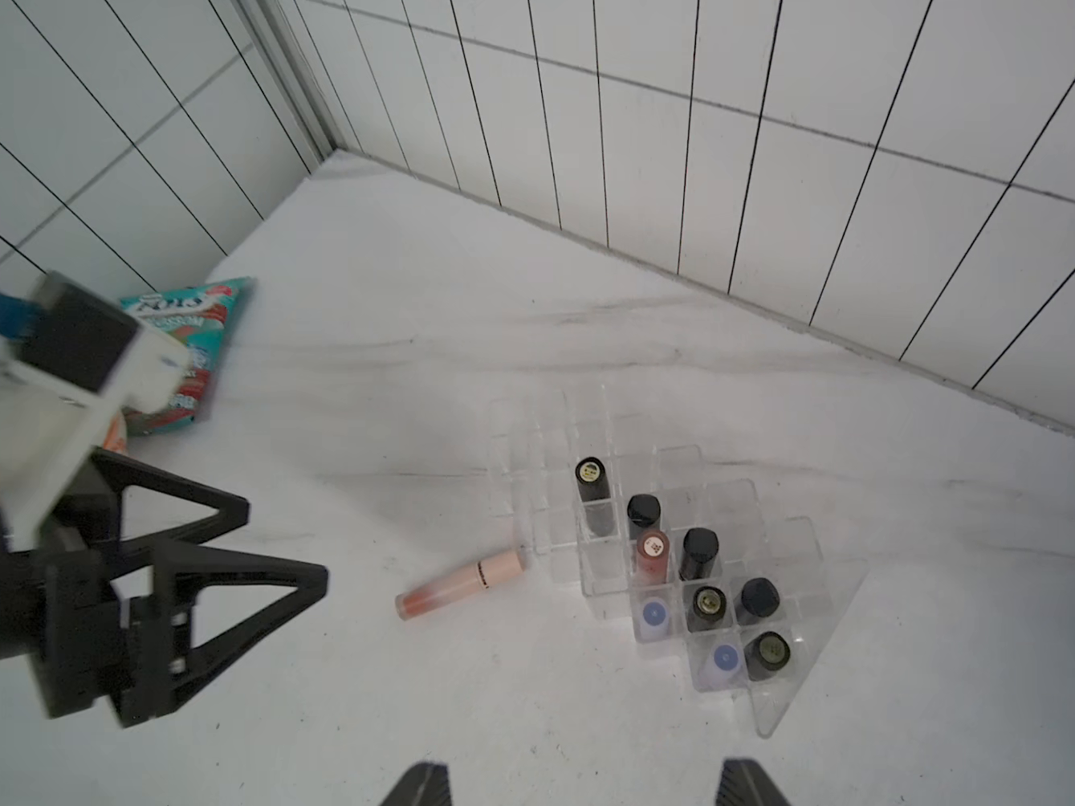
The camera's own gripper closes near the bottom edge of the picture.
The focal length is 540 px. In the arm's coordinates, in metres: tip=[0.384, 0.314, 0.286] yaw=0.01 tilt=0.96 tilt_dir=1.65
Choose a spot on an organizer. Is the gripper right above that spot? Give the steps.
Organizer: at (821, 584)
Spot straight below the gripper: (628, 792)
Gap right in the image ≈ 0.135 m
Gap up in the image ≈ 0.117 m
Image right, in the arm's axes = (cos(yaw), sin(yaw)) = (cos(0.01), sin(0.01)) = (1.000, 0.010)
Image up, in the arm's axes = (-sin(yaw), cos(yaw)) = (-0.010, 1.000)
Move = gap right × image right + gap up × image up = 0.135 × (1.000, 0.010) + 0.117 × (-0.010, 1.000) = (0.134, 0.118) m
Goal = tip + move = (0.384, 0.314) + (0.134, 0.118) = (0.518, 0.432) m
Length of the move = √(0.134² + 0.118²) = 0.179 m
Lined up (within 0.02 m)? 0.179 ≥ 0.02, so no
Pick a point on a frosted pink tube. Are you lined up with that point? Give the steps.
Frosted pink tube: at (494, 570)
Spot straight below the gripper: (628, 792)
Gap right in the image ≈ -0.091 m
Gap up in the image ≈ 0.130 m
Image right, in the arm's axes = (cos(yaw), sin(yaw)) = (cos(0.01), sin(0.01)) = (1.000, 0.010)
Image up, in the arm's axes = (-sin(yaw), cos(yaw)) = (-0.010, 1.000)
Move = gap right × image right + gap up × image up = -0.091 × (1.000, 0.010) + 0.130 × (-0.010, 1.000) = (-0.092, 0.129) m
Goal = tip + move = (0.384, 0.314) + (-0.092, 0.129) = (0.292, 0.443) m
Length of the move = √((-0.092)² + 0.129²) = 0.158 m
Lined up (within 0.02 m)? 0.158 ≥ 0.02, so no
